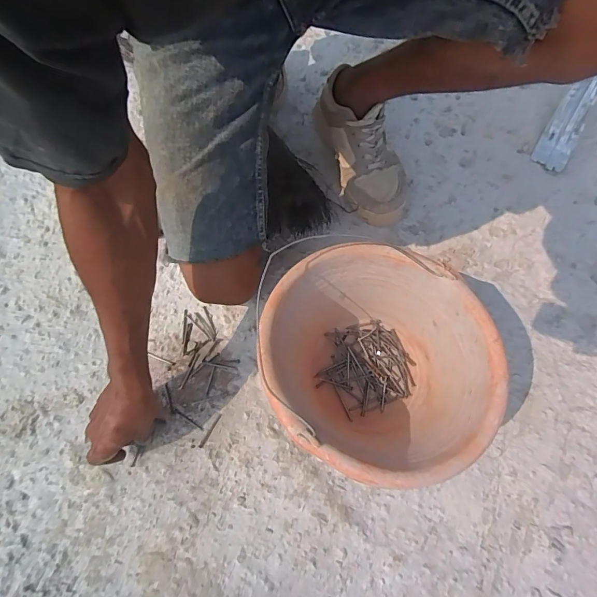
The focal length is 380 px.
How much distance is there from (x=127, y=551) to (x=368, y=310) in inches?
17.75

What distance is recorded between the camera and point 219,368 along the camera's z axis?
577mm

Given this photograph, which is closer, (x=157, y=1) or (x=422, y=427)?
(x=157, y=1)

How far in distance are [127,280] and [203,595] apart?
1.333 ft

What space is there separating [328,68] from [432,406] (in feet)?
2.215

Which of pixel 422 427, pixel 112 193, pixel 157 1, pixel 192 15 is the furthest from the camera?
pixel 422 427

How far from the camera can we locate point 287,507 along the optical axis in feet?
1.673

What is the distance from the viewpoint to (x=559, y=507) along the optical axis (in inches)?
19.97

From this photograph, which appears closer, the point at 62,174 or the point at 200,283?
the point at 62,174

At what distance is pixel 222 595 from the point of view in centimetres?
47.7

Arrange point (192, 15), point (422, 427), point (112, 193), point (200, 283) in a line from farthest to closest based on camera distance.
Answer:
point (200, 283) → point (422, 427) → point (112, 193) → point (192, 15)

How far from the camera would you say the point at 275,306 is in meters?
0.426

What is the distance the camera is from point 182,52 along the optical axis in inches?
16.98

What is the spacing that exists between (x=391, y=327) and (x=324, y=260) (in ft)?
0.618

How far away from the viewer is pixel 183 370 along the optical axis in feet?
1.880

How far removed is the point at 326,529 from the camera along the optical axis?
50.1cm

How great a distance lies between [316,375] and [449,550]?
279 mm

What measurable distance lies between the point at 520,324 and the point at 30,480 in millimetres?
739

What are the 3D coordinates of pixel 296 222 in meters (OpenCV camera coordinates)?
(-0.004, -0.121, 0.613)

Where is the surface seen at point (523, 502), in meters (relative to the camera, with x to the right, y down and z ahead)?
(0.300, 0.273, 0.512)

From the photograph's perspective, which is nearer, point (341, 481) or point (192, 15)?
point (192, 15)

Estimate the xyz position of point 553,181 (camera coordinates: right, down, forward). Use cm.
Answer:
(44.3, -20.3, 66.6)

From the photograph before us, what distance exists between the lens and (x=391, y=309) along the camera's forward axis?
1.697ft
